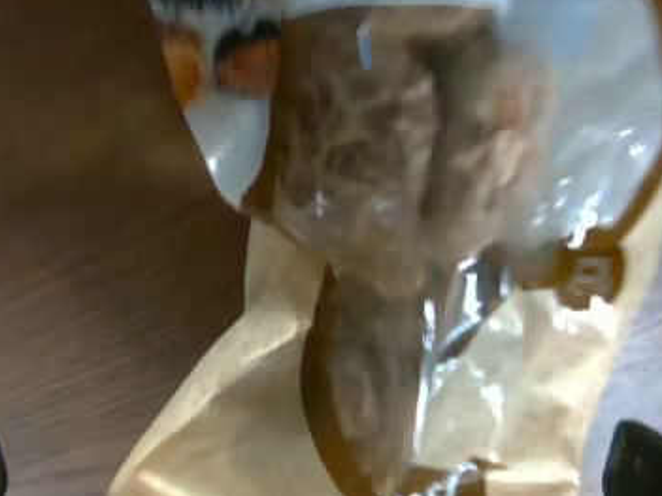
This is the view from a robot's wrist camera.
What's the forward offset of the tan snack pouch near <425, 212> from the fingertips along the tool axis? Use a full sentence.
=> In the pointing direction, the distance still to close between the jaws and the tan snack pouch near <425, 212> is 33mm.
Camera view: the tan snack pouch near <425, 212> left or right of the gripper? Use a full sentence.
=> Relative to my fingers, the tan snack pouch near <425, 212> is on my right.
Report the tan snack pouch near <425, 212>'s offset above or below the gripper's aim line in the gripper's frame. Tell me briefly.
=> You'd move 26mm up.
